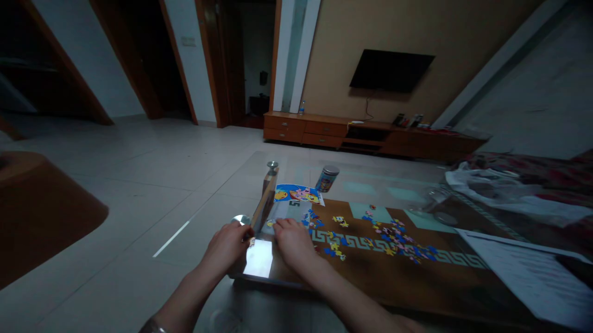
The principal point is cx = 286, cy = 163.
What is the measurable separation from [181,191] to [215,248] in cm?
93.0

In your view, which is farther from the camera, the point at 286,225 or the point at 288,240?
the point at 286,225

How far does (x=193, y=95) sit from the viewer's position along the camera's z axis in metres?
1.884

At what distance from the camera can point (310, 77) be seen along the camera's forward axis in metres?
1.636

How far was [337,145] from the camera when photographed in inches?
68.84

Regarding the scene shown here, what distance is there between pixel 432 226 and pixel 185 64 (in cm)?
266.3

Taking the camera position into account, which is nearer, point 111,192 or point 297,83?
point 111,192

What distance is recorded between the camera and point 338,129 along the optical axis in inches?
62.92

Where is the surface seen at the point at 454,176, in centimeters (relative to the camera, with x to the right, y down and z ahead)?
(74.2, 7.4, 64.0)

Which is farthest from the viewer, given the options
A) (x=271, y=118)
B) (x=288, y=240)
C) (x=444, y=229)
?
(x=271, y=118)

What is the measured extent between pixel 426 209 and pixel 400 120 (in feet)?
6.359

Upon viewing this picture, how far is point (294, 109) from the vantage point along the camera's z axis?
1821 millimetres

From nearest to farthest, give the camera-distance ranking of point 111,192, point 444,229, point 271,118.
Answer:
1. point 444,229
2. point 111,192
3. point 271,118

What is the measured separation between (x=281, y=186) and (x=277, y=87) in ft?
5.710

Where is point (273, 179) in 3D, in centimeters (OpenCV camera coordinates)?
(-6.2, 9.0, 67.5)

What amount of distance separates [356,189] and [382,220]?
1.471 ft

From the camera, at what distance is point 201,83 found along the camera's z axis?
1767mm

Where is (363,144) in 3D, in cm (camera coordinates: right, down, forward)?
(85.0, -29.9, 159.7)

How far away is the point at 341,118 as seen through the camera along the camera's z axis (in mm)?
1753

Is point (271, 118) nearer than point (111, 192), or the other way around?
point (111, 192)

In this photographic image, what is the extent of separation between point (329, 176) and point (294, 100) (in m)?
1.678

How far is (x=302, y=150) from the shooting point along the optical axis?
179.4cm

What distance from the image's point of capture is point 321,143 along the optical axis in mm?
1749
